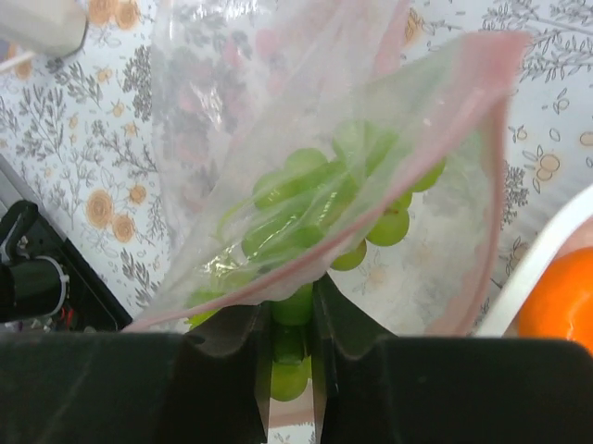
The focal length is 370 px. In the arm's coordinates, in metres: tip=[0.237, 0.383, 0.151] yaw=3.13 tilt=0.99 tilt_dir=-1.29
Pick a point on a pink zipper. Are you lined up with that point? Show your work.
Pink zipper: pixel (498, 166)
Spot straight below the gripper: (293, 272)
Gap right in the picture ≈ 0.089 m
Gap up in the picture ≈ 0.064 m
Picture right, in the arm's axes = (cos(yaw), sin(yaw)) = (cos(3.13), sin(3.13)) = (-1.000, 0.012)
Picture up, in the arm's axes = (-sin(yaw), cos(yaw)) = (-0.012, -1.000)
Move = gap right · picture right + gap up · picture up = 0.089 · (-1.000, 0.012) + 0.064 · (-0.012, -1.000) = (-0.090, -0.063) m
New position = tip + move = (0.237, 0.383) + (-0.090, -0.063) = (0.147, 0.320) m
Length of the move = √((-0.090)² + (-0.063)²) = 0.110 m
Lined up (within 0.02 m)? 0.110 ≥ 0.02, so no
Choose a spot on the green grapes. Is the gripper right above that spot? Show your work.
Green grapes: pixel (316, 213)
Spot straight below the gripper: (293, 272)
Gap right in the picture ≈ 0.019 m
Gap up in the picture ≈ 0.022 m
Picture right, in the arm's axes = (cos(yaw), sin(yaw)) = (cos(3.13), sin(3.13)) = (-1.000, 0.012)
Picture up, in the arm's axes = (-sin(yaw), cos(yaw)) = (-0.012, -1.000)
Move = gap right · picture right + gap up · picture up = 0.019 · (-1.000, 0.012) + 0.022 · (-0.012, -1.000) = (-0.019, -0.022) m
New position = tip + move = (0.237, 0.383) + (-0.019, -0.022) = (0.218, 0.361) m
Length of the move = √((-0.019)² + (-0.022)²) = 0.029 m
Lined up (within 0.02 m)? 0.029 ≥ 0.02, so no
